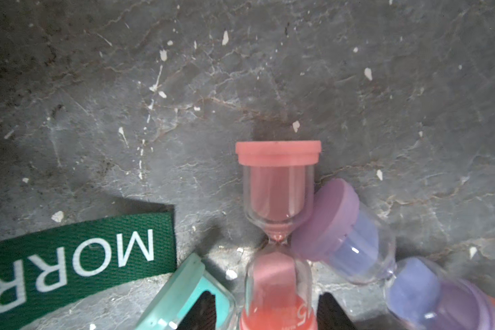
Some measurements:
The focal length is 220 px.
My camera shows the purple hourglass at <359, 236>; should I move up or down in this frame to point straight at it? up
How far ahead of the fingertips is the purple hourglass at <359, 236>, measured along the gripper's pointing direction? Give it in cm. 2.4 centimeters
Horizontally speaking, is the purple hourglass at <359, 236> right of the tool tip? yes
